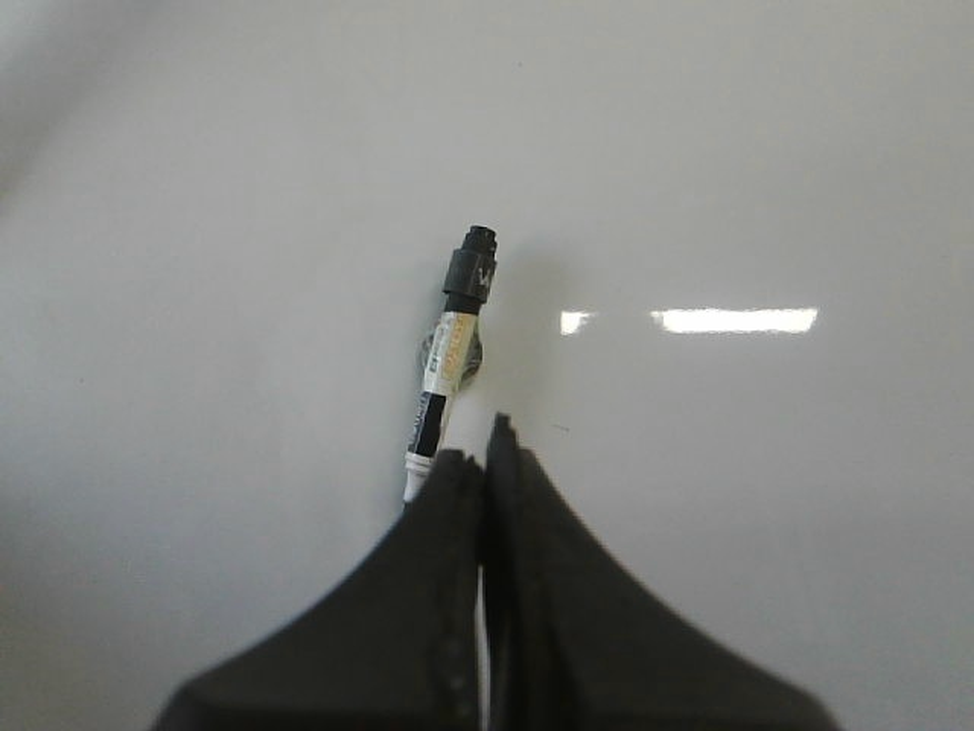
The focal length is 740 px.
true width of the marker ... 1.8 cm
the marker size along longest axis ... 13.2 cm
